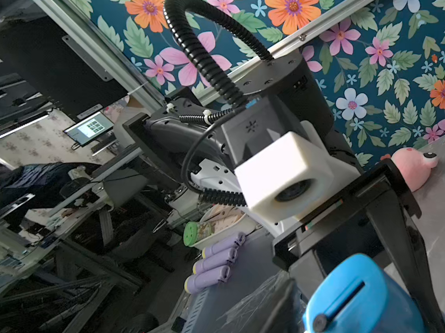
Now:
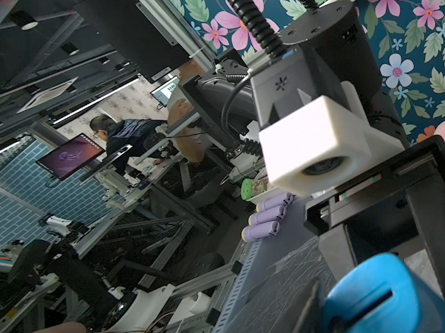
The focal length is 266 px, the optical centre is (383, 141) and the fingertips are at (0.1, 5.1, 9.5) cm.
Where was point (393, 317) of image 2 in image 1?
[366, 303]
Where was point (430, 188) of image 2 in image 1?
[387, 202]
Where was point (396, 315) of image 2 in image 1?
[369, 300]
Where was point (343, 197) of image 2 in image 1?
[309, 227]
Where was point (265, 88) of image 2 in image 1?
[237, 132]
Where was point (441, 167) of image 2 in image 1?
[394, 185]
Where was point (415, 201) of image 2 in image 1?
[375, 216]
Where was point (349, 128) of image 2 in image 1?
[313, 155]
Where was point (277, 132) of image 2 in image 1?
[252, 166]
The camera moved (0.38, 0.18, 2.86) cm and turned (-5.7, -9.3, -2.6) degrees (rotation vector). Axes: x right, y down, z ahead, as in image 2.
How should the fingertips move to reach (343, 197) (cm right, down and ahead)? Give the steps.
Match in image 1: (309, 227)
Lens distortion: small
Corrected for the turn = (309, 227) rotated by (5.7, 9.3, 2.6) degrees = (352, 194)
Disparity in x = 352 − 343 = 9 px, too small to triangulate
Estimated depth ≈ 16.5 cm
Right of the camera ≈ -2.5 cm
Down from the camera ≈ 3.3 cm
From the fingertips = (right, down, depth) − fingertips = (-2.5, 3.3, 16.5) − (0.1, 5.1, 9.5) = (-2.6, -1.8, 7.0) cm
Is that point where the fingertips would close? no
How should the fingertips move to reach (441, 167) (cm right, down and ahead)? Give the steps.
Match in image 1: (394, 185)
Lens distortion: small
Corrected for the turn = (394, 185) rotated by (5.7, 9.3, 2.6) degrees = (436, 160)
Disparity in y = 160 − 167 = -7 px, too small to triangulate
Estimated depth ≈ 16.2 cm
Right of the camera = (x − centre x) × depth / focal length = (441 − 383) × 16.2 / 266 = 3.5 cm
Down from the camera = (y − centre y) × depth / focal length = (167 − 141) × 16.2 / 266 = 1.6 cm
From the fingertips = (right, down, depth) − fingertips = (3.5, 1.6, 16.2) − (0.1, 5.1, 9.5) = (3.4, -3.5, 6.7) cm
Is that point where the fingertips would close? no
